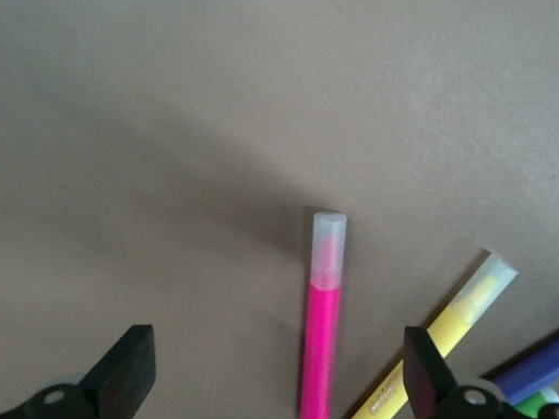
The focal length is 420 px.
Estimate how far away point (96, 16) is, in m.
0.180
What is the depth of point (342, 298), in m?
0.218
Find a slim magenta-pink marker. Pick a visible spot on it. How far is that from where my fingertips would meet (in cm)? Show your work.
Where the fingertips would meet: pixel (279, 353), depth ≈ 16.4 cm
Slim magenta-pink marker: pixel (321, 347), depth ≈ 21.6 cm
Forward = object depth − fingertip depth = 21.6 − 16.4 = 5.2 cm
Right of the fingertips ≈ 1.8 cm
Down from the fingertips ≈ 1.6 cm
Distance = √(forward² + right² + down²) = √(5.2² + 1.8² + 1.6²) = 5.7 cm
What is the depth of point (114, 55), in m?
0.185
